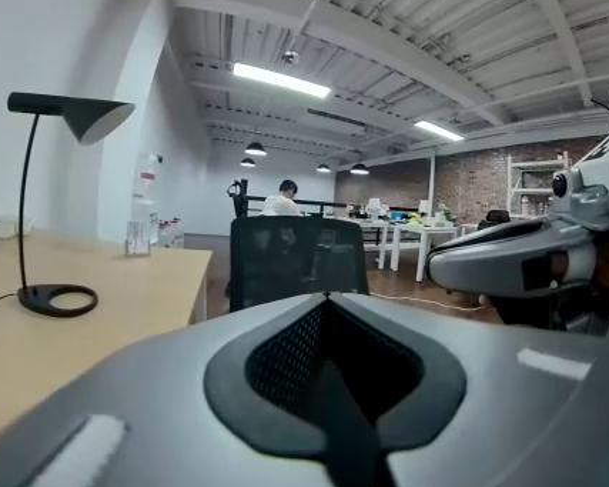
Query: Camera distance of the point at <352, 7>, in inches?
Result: 49.4 inches
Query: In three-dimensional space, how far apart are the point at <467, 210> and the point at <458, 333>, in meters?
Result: 5.086 meters
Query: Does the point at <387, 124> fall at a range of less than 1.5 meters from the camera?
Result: No
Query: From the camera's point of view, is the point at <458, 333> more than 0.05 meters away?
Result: Yes
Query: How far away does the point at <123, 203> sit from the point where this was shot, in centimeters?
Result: 133.9 centimeters
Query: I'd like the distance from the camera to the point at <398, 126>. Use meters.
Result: 3.843 meters
